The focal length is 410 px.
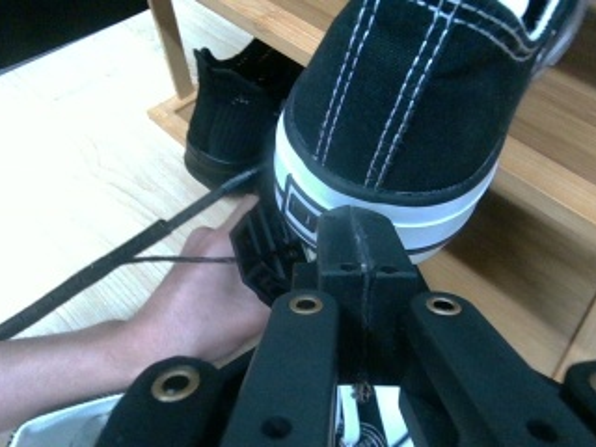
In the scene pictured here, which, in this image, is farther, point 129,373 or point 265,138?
point 265,138

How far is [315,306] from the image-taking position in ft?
0.24

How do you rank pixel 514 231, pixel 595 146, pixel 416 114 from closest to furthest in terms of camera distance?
pixel 416 114 → pixel 595 146 → pixel 514 231

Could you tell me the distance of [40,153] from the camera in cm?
41.2

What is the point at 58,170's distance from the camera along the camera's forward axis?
401 millimetres

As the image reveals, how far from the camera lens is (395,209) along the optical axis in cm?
13.7

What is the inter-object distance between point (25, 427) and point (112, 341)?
0.06m

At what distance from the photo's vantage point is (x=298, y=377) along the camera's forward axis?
0.185 ft

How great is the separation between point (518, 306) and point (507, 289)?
16mm

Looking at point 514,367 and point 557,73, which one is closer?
point 514,367

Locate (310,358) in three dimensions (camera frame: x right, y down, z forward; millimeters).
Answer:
(2, 20, 60)

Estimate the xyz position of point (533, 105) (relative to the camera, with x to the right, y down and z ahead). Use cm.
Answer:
(11.6, -5.8, 19.4)

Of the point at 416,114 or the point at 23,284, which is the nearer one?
the point at 416,114

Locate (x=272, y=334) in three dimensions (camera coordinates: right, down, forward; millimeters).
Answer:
(-4, 18, 66)

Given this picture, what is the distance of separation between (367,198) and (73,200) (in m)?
0.34

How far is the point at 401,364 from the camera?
8.1 cm

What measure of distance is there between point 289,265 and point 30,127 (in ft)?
1.18

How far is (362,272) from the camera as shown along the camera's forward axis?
0.261ft

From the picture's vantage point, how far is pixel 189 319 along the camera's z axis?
252 millimetres

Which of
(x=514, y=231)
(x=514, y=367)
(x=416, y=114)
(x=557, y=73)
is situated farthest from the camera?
(x=514, y=231)

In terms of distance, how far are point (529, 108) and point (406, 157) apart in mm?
105

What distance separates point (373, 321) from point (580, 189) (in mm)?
132

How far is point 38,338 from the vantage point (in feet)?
0.77
